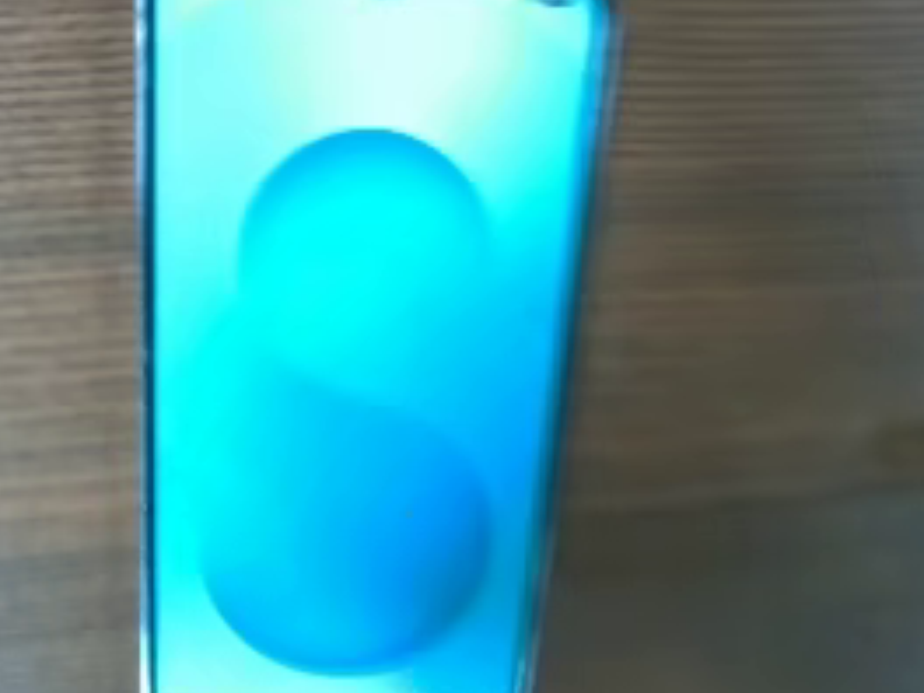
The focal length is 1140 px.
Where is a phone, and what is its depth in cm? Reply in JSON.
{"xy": [369, 78], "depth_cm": 16.7}
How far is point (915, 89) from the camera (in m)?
0.19
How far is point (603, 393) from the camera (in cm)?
20.3
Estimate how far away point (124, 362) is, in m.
0.19
